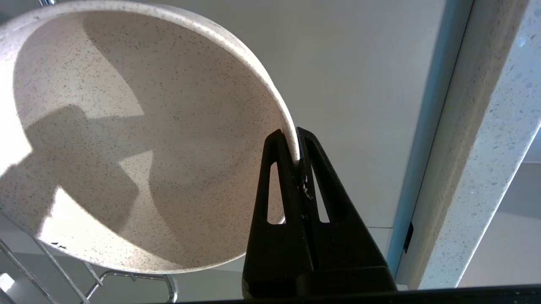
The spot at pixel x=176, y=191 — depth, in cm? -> 19
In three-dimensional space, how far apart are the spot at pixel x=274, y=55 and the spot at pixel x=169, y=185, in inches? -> 5
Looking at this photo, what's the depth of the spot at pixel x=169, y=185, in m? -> 0.19
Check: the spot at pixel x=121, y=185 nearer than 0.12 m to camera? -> no
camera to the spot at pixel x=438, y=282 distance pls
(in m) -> 0.29
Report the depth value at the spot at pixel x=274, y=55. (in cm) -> 22
